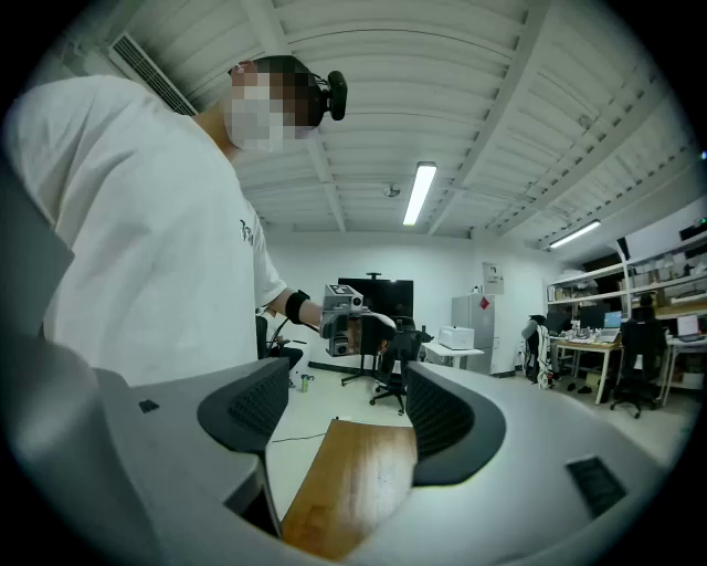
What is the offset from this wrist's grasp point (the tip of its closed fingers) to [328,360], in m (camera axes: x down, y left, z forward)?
(1.416, 0.393, 2.778)

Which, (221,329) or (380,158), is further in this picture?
(380,158)

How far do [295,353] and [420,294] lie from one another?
2.320 m

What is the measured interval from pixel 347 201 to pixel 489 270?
2.973 m

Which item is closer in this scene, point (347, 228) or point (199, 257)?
point (199, 257)

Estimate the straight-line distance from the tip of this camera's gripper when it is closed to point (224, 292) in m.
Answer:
0.248

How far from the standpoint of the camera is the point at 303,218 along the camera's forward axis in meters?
2.979

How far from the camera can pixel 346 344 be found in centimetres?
30.6

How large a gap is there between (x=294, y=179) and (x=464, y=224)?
2905mm

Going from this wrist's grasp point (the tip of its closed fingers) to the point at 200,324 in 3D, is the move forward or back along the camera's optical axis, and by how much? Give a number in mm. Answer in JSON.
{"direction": "forward", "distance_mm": 78}

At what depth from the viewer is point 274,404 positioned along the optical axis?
7.6cm

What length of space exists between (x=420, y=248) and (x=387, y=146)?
2.001 m

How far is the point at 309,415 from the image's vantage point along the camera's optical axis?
153.0cm

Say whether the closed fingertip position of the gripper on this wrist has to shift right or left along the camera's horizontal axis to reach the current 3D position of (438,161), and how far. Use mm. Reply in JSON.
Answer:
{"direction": "right", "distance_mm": 983}

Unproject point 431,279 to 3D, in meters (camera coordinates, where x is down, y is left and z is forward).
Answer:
(-0.040, -1.510, 2.921)

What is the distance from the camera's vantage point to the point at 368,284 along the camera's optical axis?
8.986ft

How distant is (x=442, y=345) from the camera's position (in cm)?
210.1

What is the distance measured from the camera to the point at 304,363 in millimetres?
2482

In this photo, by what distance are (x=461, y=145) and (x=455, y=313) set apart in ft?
8.385

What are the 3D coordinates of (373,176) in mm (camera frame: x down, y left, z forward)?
(-1321, -297, 1881)

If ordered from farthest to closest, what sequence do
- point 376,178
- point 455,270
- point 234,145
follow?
point 455,270 > point 376,178 > point 234,145

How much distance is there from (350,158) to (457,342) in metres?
2.582

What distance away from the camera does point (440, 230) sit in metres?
2.839

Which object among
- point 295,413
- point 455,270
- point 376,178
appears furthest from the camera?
point 455,270

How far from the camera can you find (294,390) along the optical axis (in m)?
2.067

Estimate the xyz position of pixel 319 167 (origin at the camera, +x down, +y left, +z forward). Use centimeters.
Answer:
(-129.1, 34.5, 165.8)
